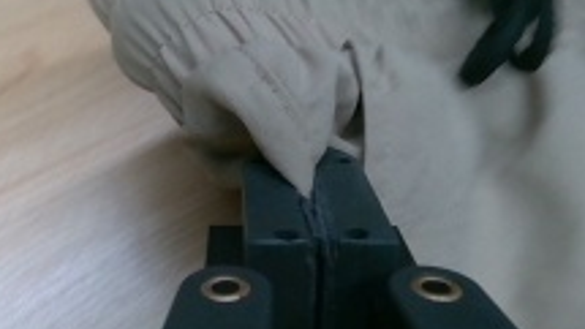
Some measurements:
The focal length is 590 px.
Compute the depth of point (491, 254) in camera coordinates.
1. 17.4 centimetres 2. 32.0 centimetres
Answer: 1
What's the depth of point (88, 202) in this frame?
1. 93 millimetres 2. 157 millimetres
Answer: 2
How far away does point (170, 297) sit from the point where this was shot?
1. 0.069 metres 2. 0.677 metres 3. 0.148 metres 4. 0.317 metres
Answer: 3
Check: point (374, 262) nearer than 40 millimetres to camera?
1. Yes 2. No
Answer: 2
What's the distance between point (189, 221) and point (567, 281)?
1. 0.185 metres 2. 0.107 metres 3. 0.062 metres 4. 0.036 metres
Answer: 2
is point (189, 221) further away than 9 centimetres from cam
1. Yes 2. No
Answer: 1
